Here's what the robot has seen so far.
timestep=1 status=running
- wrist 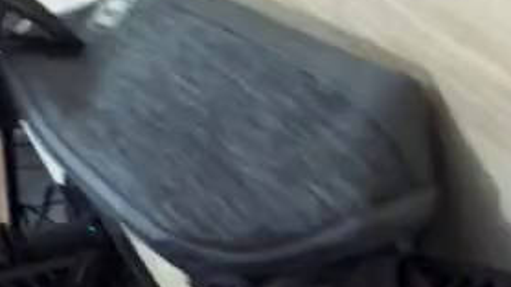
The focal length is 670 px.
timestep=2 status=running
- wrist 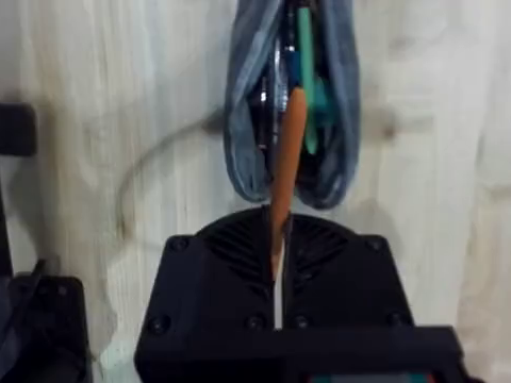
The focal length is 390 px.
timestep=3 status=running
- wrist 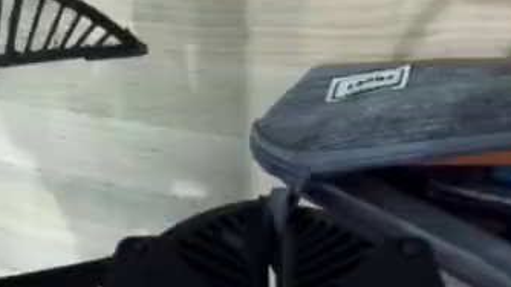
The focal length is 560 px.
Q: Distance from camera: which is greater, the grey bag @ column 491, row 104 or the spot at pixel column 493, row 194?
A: The spot at pixel column 493, row 194.
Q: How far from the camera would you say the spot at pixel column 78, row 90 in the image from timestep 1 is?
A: 26.8 centimetres.
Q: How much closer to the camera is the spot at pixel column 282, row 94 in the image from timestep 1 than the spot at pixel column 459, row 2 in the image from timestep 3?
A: 4.0 centimetres.
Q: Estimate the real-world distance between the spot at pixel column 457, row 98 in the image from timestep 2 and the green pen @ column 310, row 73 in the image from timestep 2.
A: 14.2 centimetres.
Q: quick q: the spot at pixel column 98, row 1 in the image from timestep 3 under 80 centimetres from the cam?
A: Yes.
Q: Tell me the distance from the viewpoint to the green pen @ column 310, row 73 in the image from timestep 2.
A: 30.8 centimetres.
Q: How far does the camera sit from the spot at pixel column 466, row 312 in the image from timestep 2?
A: 38.8 centimetres.
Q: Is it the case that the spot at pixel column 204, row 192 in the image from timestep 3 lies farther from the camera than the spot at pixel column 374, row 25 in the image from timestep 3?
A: Yes.
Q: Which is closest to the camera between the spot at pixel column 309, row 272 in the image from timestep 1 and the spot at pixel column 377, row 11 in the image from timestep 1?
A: The spot at pixel column 309, row 272 in the image from timestep 1.
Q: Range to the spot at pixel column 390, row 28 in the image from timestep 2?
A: 32.9 centimetres.
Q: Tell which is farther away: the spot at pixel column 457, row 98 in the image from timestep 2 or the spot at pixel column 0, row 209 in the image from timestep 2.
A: The spot at pixel column 0, row 209 in the image from timestep 2.
